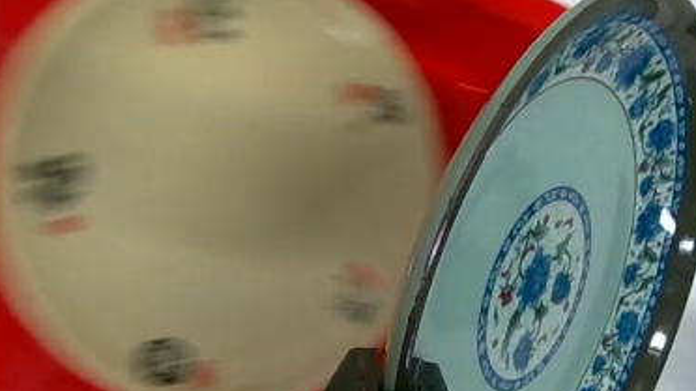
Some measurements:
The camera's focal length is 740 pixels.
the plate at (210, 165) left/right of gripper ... Left.
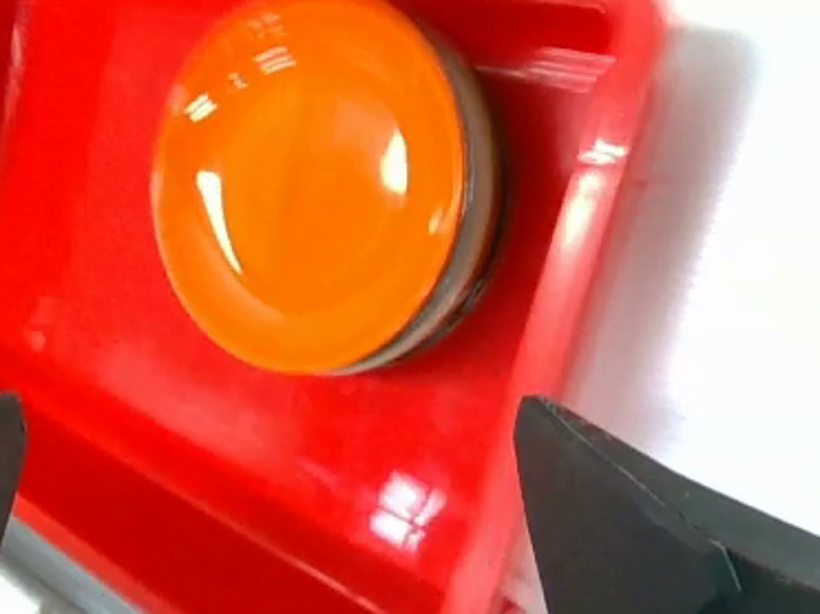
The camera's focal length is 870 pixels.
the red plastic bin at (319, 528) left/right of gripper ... Right.
